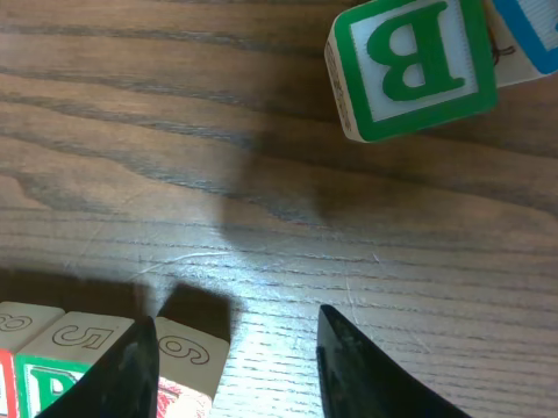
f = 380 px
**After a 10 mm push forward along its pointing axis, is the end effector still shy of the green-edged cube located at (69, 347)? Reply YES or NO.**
YES

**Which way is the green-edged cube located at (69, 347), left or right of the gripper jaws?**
left

